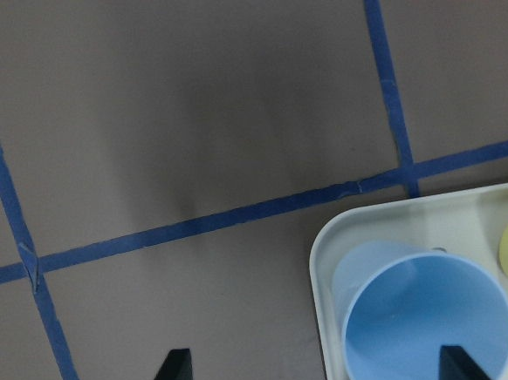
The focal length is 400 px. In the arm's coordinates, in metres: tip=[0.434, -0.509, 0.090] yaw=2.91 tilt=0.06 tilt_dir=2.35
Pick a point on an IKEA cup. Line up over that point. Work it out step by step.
IKEA cup: pixel (425, 338)
Where the gripper would land: (294, 283)
Gap right in the image ≈ 0.077 m
Gap up in the image ≈ -0.031 m
Image right, in the arm's axes = (cos(yaw), sin(yaw)) = (cos(2.91), sin(2.91)) = (-0.973, 0.230)
Image up, in the arm's axes = (-sin(yaw), cos(yaw)) = (-0.230, -0.973)
Move = gap right × image right + gap up × image up = 0.077 × (-0.973, 0.230) + (-0.031) × (-0.230, -0.973) = (-0.068, 0.048) m
Goal = tip + move = (0.434, -0.509) + (-0.068, 0.048) = (0.366, -0.461) m
Length of the move = √((-0.068)² + 0.048²) = 0.083 m
Already lined up (within 0.02 m)? 0.083 ≥ 0.02, so no
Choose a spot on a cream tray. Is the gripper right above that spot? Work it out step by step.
Cream tray: pixel (321, 288)
Where the gripper would land: (294, 283)
Gap right in the image ≈ 0.016 m
Gap up in the image ≈ -0.002 m
Image right, in the arm's axes = (cos(yaw), sin(yaw)) = (cos(2.91), sin(2.91)) = (-0.973, 0.230)
Image up, in the arm's axes = (-sin(yaw), cos(yaw)) = (-0.230, -0.973)
Move = gap right × image right + gap up × image up = 0.016 × (-0.973, 0.230) + (-0.002) × (-0.230, -0.973) = (-0.015, 0.006) m
Goal = tip + move = (0.434, -0.509) + (-0.015, 0.006) = (0.419, -0.503) m
Length of the move = √((-0.015)² + 0.006²) = 0.016 m
Lined up (within 0.02 m)? 0.016 < 0.02, so yes
